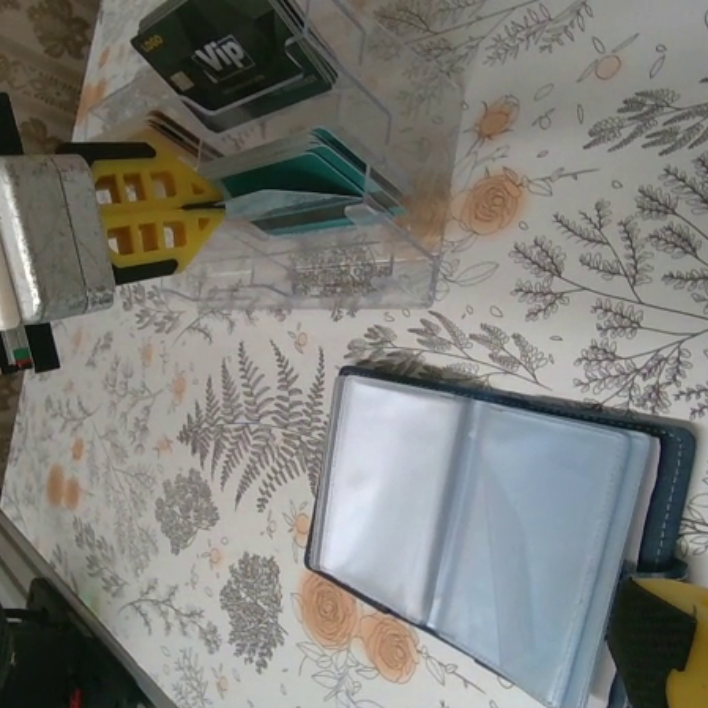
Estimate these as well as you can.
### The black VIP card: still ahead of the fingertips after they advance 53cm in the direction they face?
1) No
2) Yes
1

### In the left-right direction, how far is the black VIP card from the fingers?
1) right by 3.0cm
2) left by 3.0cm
2

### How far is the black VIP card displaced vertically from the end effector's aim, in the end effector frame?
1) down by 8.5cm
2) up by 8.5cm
2

